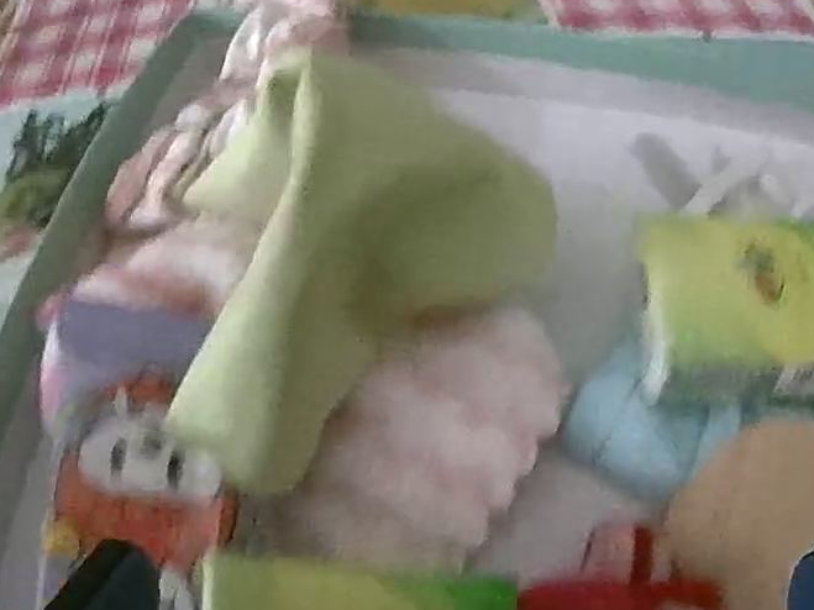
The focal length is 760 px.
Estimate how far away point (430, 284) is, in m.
0.170
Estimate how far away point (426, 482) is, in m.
0.165
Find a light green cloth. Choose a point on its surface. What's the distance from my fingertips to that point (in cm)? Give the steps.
Where the fingertips would meet: at (472, 533), depth ≈ 12.9 cm
Light green cloth: at (388, 214), depth ≈ 14.9 cm
Ahead = object depth − fingertip depth = 14.9 − 12.9 = 2.0 cm
Right of the fingertips ≈ -1.6 cm
Down from the fingertips ≈ -5.8 cm
Total distance = √(ahead² + right² + down²) = √(2.0² + (-1.6)² + (-5.8)²) = 6.3 cm
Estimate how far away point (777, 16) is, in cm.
29.6
